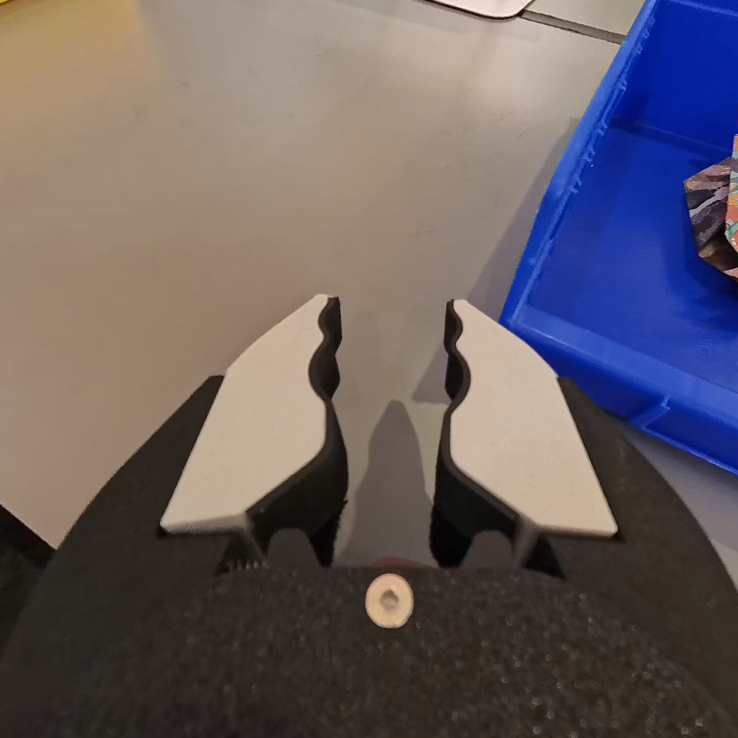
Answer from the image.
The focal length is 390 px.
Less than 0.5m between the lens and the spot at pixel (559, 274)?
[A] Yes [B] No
A
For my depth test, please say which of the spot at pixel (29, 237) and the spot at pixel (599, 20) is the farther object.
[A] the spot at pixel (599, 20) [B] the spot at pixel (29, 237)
A
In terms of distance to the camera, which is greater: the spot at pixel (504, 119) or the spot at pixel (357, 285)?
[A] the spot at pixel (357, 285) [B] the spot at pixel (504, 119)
B
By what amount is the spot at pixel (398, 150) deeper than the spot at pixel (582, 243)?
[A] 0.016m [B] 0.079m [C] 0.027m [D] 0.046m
D
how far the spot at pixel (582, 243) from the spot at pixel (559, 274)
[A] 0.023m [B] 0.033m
B
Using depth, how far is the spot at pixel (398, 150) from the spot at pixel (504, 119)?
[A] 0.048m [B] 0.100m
B
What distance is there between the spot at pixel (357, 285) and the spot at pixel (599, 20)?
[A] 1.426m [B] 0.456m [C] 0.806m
B
